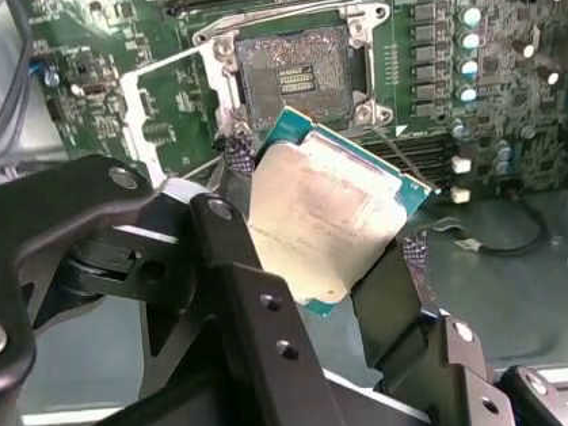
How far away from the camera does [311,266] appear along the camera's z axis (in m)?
0.153

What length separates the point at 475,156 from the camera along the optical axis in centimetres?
32.3

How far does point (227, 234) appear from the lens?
0.338 ft

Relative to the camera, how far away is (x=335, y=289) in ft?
0.515

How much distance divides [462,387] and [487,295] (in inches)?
7.54

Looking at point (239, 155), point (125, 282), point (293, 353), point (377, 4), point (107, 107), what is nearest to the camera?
point (293, 353)

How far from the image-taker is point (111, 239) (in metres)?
0.097

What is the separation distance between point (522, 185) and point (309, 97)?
0.470ft

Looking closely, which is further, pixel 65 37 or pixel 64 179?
pixel 65 37

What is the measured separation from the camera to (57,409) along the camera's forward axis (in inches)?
9.06

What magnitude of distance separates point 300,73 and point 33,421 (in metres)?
0.216

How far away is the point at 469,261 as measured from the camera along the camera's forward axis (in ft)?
0.970

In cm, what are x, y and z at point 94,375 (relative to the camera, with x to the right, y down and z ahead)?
(-9.3, 8.0, 25.7)

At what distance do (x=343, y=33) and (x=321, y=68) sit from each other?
0.069ft

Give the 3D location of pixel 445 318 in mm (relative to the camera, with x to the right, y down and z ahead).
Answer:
(37, 24, 121)

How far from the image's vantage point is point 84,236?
0.312 ft

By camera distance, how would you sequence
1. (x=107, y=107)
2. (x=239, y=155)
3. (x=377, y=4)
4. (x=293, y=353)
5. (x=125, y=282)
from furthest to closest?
(x=107, y=107) → (x=377, y=4) → (x=239, y=155) → (x=125, y=282) → (x=293, y=353)

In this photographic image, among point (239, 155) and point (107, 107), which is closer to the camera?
point (239, 155)

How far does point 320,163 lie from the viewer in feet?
0.451

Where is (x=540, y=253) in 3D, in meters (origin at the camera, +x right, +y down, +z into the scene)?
(0.137, 0.022, 0.288)

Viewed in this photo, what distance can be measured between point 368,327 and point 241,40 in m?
0.194

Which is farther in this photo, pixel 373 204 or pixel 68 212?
pixel 373 204

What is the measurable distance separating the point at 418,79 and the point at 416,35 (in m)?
0.024
